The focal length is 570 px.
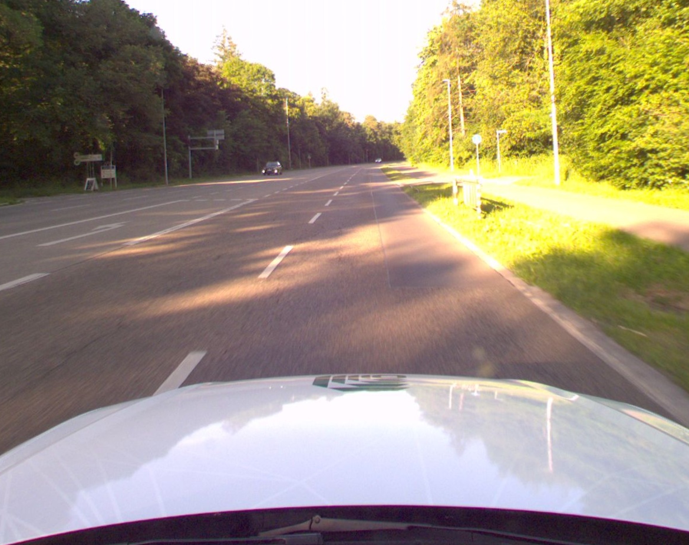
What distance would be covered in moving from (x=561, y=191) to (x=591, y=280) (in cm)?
1590

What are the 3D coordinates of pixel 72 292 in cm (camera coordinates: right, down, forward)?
(-338, 21, 733)

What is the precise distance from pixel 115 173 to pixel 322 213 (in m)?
31.6

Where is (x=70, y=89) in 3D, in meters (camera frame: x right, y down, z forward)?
(-18.21, -11.94, 36.60)

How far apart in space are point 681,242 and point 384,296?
6182mm

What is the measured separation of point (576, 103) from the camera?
24283 millimetres

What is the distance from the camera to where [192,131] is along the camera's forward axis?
59117 millimetres

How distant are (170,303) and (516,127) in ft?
118

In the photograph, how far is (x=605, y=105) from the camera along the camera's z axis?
1831cm

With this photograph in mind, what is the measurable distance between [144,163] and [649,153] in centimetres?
4632

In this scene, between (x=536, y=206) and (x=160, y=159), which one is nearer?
(x=536, y=206)

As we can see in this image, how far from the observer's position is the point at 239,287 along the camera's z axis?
723cm

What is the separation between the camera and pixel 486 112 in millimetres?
50366

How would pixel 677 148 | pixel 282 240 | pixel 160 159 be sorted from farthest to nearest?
pixel 160 159 > pixel 677 148 > pixel 282 240

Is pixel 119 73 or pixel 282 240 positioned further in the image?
pixel 119 73

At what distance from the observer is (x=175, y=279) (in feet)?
25.8

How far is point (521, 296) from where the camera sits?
672 centimetres

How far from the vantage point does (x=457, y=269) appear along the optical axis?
326 inches

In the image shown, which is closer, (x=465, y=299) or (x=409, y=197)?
(x=465, y=299)

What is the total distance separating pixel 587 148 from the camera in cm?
2498

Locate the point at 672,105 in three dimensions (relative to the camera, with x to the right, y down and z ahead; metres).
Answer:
(9.84, -4.88, 16.34)

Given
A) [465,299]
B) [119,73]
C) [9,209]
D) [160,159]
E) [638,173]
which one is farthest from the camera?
[160,159]

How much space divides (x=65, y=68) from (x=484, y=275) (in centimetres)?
3842
